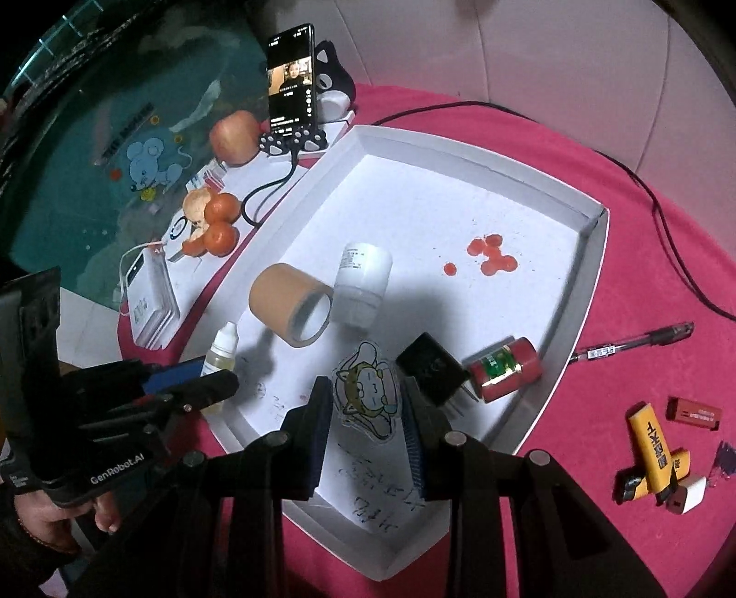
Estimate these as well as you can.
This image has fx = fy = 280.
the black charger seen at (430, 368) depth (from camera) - 6.7 inches.
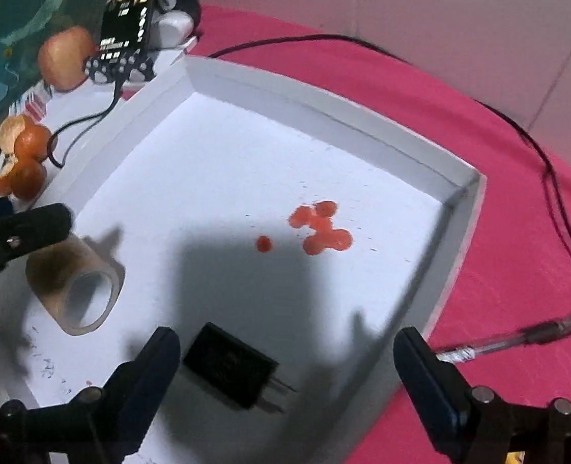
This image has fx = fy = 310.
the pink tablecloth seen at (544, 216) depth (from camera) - 7.1 inches.
